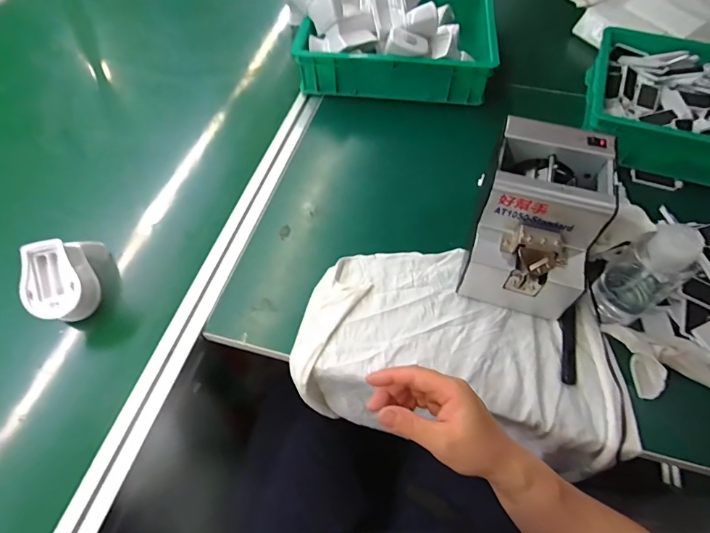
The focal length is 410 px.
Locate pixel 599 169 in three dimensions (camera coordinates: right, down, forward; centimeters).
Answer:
(27.2, -10.9, 46.1)

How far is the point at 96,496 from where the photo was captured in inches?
16.40

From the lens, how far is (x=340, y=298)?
0.514m

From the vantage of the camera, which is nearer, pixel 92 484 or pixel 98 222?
pixel 92 484

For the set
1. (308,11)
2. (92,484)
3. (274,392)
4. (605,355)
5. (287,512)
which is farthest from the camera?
(308,11)

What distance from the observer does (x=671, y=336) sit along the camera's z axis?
1.612ft

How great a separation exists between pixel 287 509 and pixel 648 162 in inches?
28.11

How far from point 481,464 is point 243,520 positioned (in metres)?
0.327

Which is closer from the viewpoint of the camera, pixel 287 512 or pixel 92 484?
pixel 92 484

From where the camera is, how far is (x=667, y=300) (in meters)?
0.503

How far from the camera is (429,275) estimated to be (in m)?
0.539

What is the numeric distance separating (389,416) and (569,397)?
0.224m

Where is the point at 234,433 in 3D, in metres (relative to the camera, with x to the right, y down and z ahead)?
(-0.164, 0.226, 0.561)

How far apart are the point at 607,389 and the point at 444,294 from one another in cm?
20.3

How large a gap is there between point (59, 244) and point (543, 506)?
572 millimetres

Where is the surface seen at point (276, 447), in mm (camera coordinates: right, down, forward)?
(-106, 246, 560)

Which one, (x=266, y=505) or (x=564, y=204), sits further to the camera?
(x=266, y=505)

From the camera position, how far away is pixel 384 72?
69.3cm

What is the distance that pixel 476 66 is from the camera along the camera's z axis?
646 millimetres

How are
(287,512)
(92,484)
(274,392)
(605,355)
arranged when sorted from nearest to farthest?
(92,484), (605,355), (287,512), (274,392)

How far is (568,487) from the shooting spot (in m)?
0.374

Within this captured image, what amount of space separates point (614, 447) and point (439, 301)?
23.5cm

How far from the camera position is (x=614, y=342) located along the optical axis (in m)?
0.467
